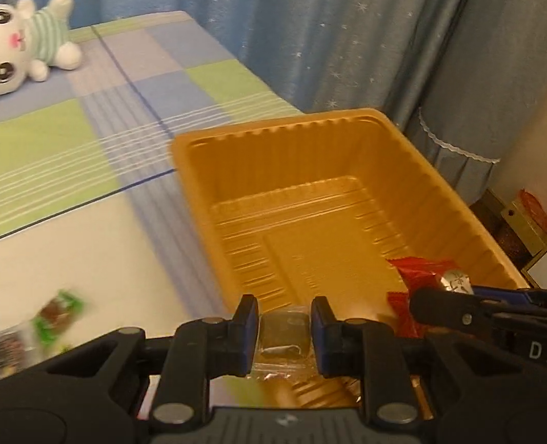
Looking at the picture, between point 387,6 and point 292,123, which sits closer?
point 292,123

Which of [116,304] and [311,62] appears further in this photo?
[311,62]

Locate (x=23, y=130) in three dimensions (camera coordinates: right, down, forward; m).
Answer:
(-0.284, -0.102, 0.359)

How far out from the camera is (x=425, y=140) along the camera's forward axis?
1232mm

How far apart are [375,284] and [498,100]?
39.43 inches

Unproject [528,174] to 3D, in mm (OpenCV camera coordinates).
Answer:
(1025, -185, 1287)

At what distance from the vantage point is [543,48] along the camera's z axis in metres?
0.828

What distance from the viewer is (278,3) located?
2.604 feet

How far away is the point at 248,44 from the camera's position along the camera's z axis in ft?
2.965

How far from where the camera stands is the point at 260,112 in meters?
0.438

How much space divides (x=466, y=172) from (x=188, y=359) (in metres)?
1.364

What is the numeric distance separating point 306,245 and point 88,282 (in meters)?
0.183

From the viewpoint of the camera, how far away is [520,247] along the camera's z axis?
1256mm

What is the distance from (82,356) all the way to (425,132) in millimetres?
1324

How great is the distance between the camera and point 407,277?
0.196 m

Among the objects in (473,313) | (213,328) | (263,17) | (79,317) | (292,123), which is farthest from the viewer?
(263,17)

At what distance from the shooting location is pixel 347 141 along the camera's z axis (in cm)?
36.5
